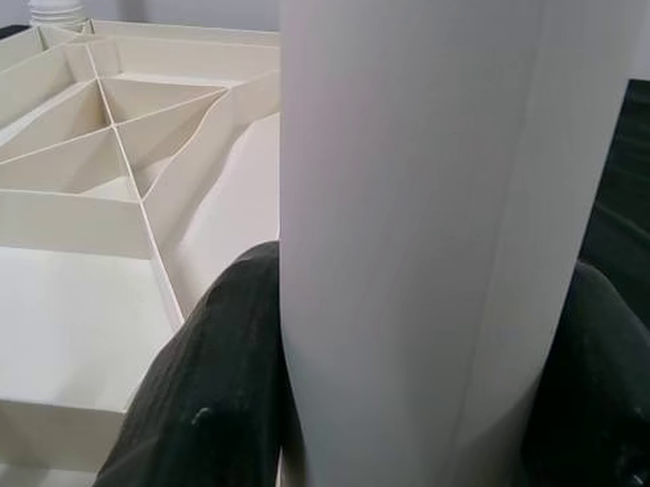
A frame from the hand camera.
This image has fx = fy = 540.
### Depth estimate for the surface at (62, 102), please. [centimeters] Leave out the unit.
37.4

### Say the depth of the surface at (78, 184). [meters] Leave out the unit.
0.317

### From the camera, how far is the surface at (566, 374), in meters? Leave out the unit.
0.061

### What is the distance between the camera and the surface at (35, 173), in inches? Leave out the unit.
11.8

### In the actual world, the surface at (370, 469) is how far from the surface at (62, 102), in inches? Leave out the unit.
15.1

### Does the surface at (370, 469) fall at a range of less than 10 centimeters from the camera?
Yep.

